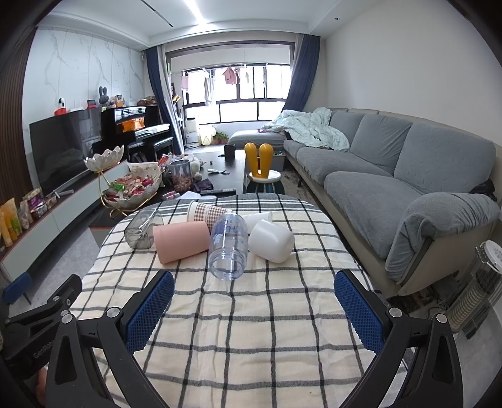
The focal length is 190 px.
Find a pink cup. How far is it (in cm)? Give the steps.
Location: (176, 241)
Edge pixels: (178, 223), (186, 257)
Size in the image = √((186 − 178)² + (257 − 223)²) = 35 px
True size ≈ 6.5 cm
Distance from the camera = focal length × true size / size in the image = 190 × 6.5 / 35 = 35.3 cm
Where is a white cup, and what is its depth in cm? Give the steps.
Location: (270, 241)
Edge pixels: (251, 232), (291, 250)
Size in the image = √((291 − 251)² + (250 − 232)²) = 44 px
True size ≈ 7.8 cm
Distance from the camera = focal length × true size / size in the image = 190 × 7.8 / 44 = 33.7 cm
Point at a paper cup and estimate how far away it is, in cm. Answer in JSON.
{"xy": [199, 211], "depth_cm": 40.1}
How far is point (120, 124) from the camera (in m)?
1.85
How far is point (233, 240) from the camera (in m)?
0.32
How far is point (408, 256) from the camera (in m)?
0.44
